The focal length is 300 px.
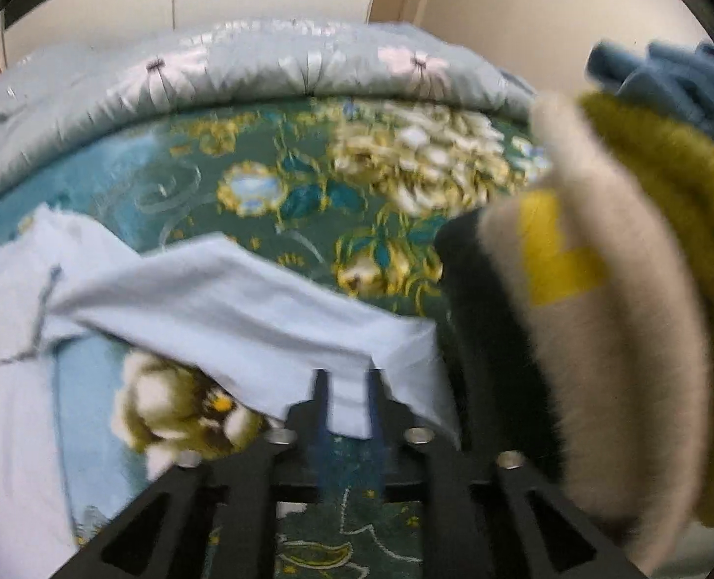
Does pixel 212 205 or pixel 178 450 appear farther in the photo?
pixel 212 205

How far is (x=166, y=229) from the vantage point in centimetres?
23.3

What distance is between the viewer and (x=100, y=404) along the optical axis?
0.140m

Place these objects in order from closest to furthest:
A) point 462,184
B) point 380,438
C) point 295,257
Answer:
point 380,438, point 295,257, point 462,184

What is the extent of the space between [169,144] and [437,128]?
0.396 metres

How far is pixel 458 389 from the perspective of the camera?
0.190 m

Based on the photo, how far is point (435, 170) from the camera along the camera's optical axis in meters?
0.345

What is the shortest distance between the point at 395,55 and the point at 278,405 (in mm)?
585

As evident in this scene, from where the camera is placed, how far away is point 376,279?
9.28 inches

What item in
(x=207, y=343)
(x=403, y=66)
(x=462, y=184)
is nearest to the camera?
(x=207, y=343)

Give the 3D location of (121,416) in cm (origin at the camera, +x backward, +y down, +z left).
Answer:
(-14.1, 8.3, 15.6)

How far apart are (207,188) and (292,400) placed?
0.226 meters

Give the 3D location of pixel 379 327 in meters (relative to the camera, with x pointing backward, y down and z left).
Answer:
(-0.201, 0.026, -0.015)

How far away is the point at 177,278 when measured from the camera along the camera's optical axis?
0.178 m

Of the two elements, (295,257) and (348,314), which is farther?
(295,257)

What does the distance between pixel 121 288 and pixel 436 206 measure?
29.9 cm

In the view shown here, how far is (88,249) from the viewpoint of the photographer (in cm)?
20.0

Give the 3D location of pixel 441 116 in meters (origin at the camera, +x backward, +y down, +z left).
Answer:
(-0.459, -0.310, -0.153)

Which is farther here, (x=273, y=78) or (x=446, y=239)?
(x=273, y=78)

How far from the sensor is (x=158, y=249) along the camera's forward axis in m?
0.220

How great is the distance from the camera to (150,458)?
0.132 meters

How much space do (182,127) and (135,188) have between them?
0.143m

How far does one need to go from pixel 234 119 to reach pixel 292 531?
46.5 cm
